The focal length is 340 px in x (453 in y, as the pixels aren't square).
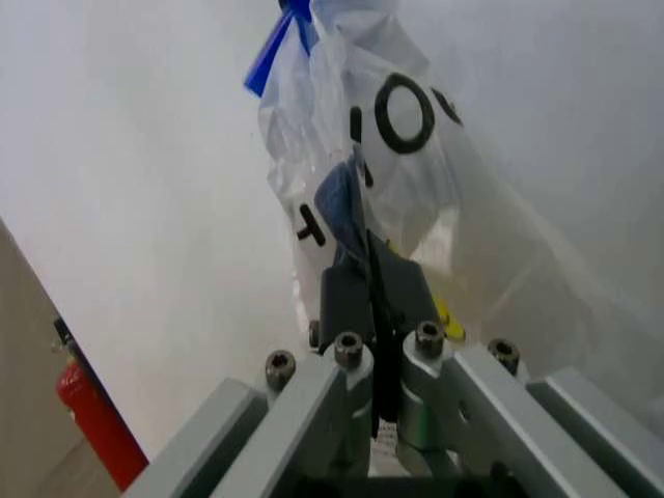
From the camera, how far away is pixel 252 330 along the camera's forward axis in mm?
498

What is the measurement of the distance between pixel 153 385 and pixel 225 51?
53.9cm

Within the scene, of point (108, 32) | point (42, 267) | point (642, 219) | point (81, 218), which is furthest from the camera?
point (42, 267)

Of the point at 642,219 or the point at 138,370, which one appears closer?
the point at 642,219

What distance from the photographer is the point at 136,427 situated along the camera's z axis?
779 mm

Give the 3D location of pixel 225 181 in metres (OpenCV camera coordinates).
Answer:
(-0.132, -0.067, 0.426)

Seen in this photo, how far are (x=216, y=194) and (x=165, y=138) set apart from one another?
0.09 metres

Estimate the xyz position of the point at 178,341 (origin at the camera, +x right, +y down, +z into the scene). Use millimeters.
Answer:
(-264, 119, 588)

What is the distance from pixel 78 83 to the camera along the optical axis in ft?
1.53

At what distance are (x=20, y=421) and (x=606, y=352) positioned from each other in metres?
2.24

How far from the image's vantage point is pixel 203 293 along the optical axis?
0.52 meters

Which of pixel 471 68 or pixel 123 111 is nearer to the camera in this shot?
pixel 471 68

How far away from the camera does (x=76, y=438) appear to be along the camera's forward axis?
1670mm

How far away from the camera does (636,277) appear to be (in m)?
0.28

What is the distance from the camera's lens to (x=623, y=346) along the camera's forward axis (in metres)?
0.26

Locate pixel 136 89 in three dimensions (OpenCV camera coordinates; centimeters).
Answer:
(-25.0, -15.6, 43.1)

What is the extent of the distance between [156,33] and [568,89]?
16.61 inches

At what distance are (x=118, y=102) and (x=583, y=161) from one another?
53.1 cm

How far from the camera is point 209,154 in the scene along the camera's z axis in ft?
1.38

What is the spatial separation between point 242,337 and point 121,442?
0.55m

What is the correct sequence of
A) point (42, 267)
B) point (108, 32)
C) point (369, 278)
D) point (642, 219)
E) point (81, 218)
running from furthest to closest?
point (42, 267)
point (81, 218)
point (108, 32)
point (642, 219)
point (369, 278)

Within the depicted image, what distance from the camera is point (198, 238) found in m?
0.48

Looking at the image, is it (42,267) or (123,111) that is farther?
(42,267)
